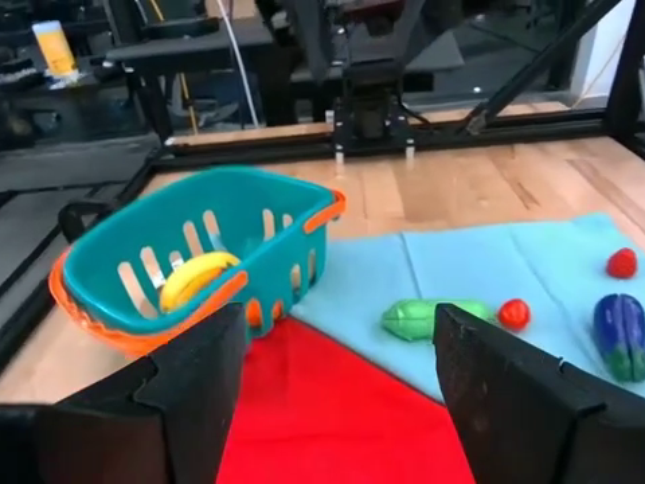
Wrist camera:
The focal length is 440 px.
Prompt: Always grabbing the leftmost remaining item in view, which of the small red tomato located at (513,315) or the red berry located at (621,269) gets picked second?
Response: the red berry

Prompt: If the purple eggplant and the small red tomato located at (513,315) were both pushed rightward across the camera's view, which of the small red tomato located at (513,315) or the purple eggplant would be in the lead?
Response: the purple eggplant

Prompt: If a crop mistakenly cut the red berry out of the photo, which half was removed, left or right?
Response: right

Prompt: Which way should the purple eggplant be pushed to move it toward the middle of the photo, right or left?
Response: left

